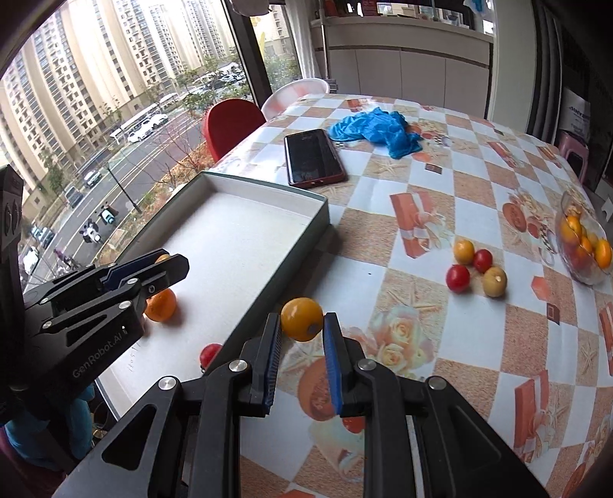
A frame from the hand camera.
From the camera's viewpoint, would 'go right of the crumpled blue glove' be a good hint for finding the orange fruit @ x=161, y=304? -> No
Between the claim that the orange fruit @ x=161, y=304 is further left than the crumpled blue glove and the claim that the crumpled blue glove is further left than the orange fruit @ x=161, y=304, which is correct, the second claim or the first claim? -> The first claim
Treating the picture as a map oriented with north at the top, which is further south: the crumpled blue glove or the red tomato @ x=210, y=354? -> The red tomato
